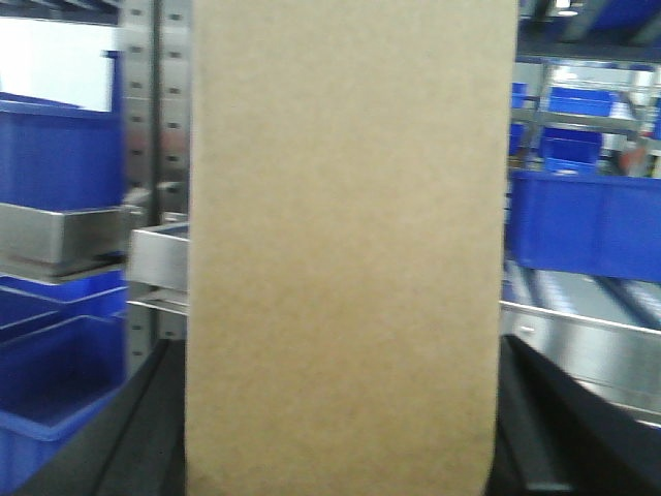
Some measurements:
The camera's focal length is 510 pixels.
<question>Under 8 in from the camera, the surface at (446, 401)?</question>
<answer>Yes.</answer>
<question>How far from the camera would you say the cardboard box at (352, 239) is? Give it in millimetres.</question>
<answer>It's 71 mm away.</answer>
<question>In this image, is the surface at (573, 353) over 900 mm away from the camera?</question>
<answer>No.</answer>
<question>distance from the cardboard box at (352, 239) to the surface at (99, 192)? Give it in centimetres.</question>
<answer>Somewhere around 81.4 cm.</answer>
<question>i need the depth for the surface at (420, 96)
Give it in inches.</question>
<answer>It's 2.7 in away.</answer>
